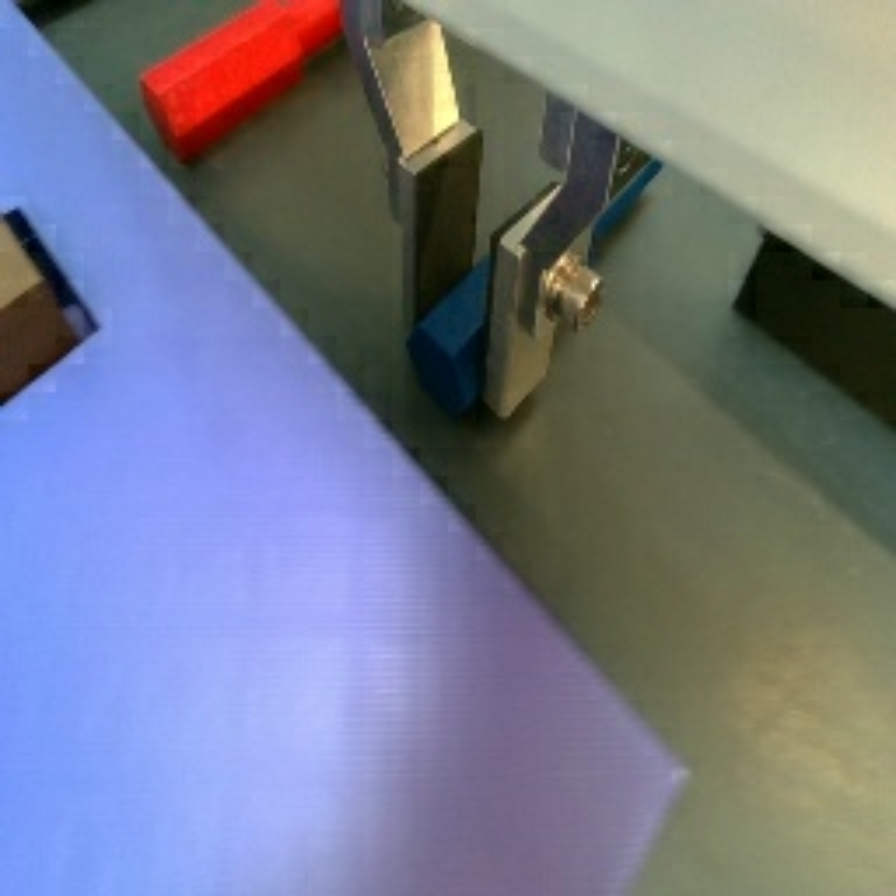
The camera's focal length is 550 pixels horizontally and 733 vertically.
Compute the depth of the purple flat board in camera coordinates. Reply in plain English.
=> Roughly 0.070 m.
